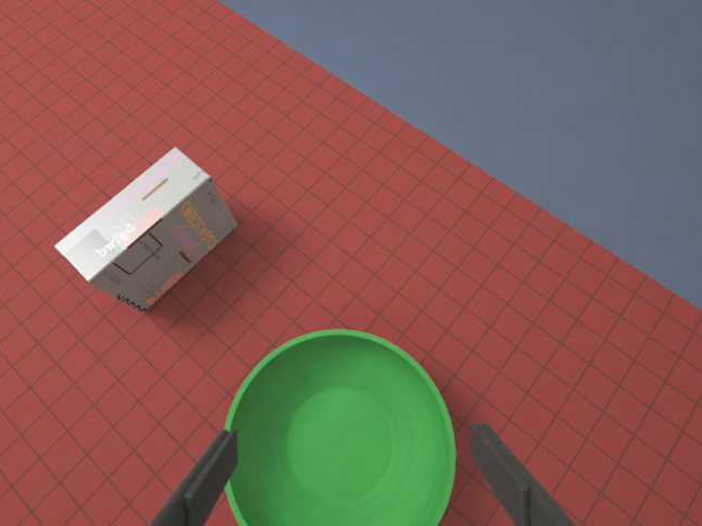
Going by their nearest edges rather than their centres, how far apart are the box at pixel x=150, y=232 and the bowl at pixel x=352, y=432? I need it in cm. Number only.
10.0

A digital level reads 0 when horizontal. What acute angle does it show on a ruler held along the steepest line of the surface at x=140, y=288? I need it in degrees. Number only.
90

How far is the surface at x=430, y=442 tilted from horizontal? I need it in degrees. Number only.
46

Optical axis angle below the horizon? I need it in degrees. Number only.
69

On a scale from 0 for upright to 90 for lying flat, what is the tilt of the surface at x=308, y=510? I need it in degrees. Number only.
66

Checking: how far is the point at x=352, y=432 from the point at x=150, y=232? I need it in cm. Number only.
18.1

